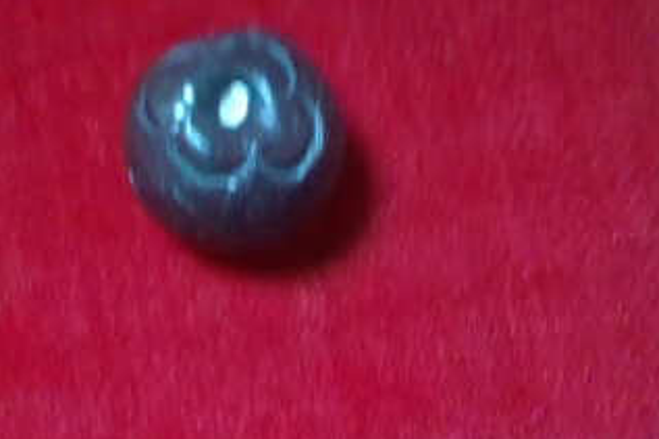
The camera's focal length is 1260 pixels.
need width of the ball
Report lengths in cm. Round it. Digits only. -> 6
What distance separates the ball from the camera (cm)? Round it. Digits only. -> 32
